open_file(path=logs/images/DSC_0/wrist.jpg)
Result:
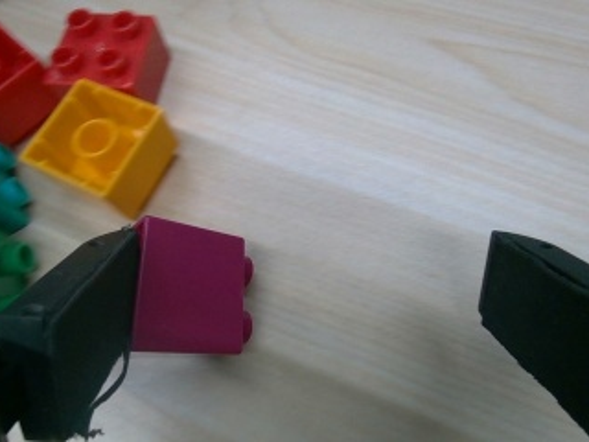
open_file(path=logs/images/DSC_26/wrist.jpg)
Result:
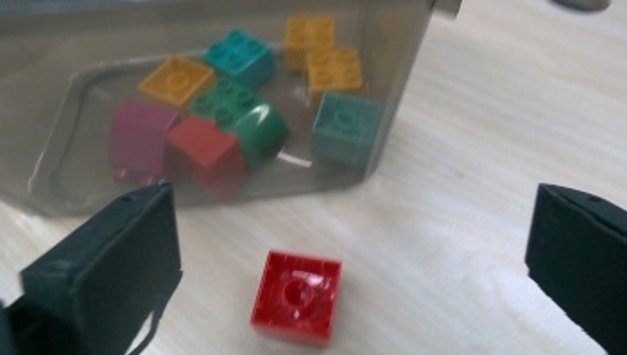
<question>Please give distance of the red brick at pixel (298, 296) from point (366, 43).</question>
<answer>10.4 cm</answer>
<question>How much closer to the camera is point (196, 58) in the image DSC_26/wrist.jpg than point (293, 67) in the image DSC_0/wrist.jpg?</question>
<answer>3.6 cm</answer>
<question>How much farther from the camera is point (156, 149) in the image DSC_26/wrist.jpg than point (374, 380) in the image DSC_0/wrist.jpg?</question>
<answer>4.6 cm</answer>
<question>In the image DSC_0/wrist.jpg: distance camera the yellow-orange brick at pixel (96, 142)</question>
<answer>12.1 cm</answer>
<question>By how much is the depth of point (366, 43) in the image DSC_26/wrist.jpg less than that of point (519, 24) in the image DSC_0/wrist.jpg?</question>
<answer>3.3 cm</answer>
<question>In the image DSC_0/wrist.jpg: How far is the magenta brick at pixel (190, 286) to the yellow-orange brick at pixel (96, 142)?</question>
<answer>6.3 cm</answer>
